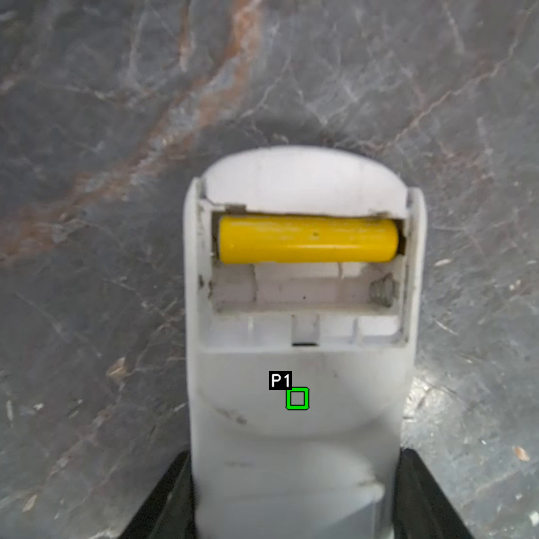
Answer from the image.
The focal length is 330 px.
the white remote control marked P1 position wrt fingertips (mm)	2 to the right, 30 up, 2 back
